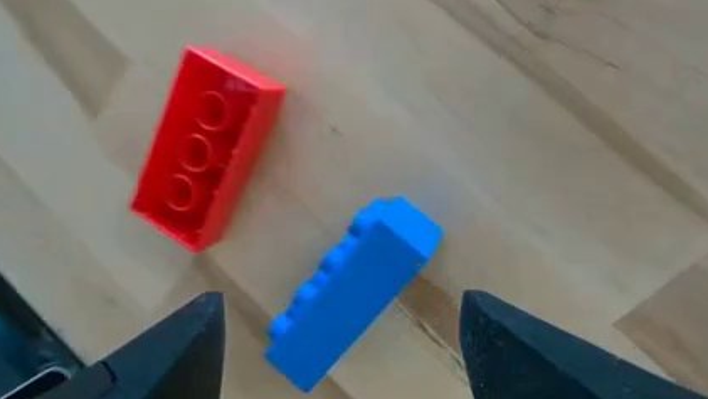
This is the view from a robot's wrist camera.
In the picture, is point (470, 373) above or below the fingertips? below
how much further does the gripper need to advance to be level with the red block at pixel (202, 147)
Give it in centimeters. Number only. 8.6
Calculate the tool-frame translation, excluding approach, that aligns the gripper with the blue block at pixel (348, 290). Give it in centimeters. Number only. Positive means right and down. (0.5, 2.1)
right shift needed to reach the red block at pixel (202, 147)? no
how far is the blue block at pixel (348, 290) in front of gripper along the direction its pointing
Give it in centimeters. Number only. 5.0
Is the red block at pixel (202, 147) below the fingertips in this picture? no
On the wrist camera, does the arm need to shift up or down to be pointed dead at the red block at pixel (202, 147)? up
